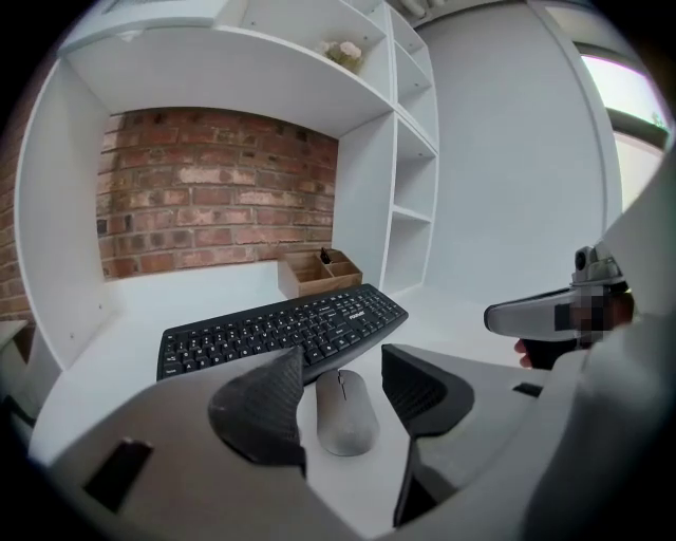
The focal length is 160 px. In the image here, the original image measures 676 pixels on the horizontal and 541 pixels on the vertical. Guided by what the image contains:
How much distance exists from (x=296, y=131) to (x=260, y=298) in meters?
0.56

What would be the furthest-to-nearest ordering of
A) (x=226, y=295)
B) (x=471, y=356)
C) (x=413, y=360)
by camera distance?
(x=226, y=295), (x=471, y=356), (x=413, y=360)

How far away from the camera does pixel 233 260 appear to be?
1.458ft

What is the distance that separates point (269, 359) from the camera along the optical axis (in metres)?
0.09

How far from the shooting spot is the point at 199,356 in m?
0.15

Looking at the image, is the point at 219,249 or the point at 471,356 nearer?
the point at 471,356

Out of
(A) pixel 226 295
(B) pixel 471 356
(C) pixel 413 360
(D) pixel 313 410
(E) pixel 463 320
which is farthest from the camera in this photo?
(A) pixel 226 295

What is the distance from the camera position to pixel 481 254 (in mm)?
435

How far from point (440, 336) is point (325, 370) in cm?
24.7

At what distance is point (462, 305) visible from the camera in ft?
1.39

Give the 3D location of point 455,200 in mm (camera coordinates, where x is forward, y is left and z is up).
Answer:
(473, -422, 248)

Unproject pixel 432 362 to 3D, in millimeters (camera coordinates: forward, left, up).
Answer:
(72, -51, -51)

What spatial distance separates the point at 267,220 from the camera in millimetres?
479

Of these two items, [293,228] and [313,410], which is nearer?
[313,410]

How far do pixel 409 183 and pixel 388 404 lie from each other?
67.7cm

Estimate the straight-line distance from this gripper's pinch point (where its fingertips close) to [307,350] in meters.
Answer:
0.13

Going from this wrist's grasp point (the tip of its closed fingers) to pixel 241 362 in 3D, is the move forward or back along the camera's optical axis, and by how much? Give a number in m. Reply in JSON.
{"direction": "back", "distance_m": 0.034}

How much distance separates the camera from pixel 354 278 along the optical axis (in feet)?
1.41

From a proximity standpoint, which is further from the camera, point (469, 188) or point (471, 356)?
point (469, 188)

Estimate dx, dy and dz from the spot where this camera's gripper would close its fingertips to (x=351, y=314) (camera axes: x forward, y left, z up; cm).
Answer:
(19.3, -1.7, -3.5)

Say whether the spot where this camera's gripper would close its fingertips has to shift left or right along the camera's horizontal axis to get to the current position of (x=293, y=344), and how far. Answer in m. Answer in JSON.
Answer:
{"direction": "left", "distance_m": 0.074}

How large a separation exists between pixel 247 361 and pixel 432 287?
0.64 metres

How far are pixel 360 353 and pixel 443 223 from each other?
0.55 m

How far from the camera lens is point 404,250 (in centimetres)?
61.6

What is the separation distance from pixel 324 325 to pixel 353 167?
43.6 cm

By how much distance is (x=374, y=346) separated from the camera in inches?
10.28

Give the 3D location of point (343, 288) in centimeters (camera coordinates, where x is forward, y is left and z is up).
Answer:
(37.7, -1.3, -4.8)
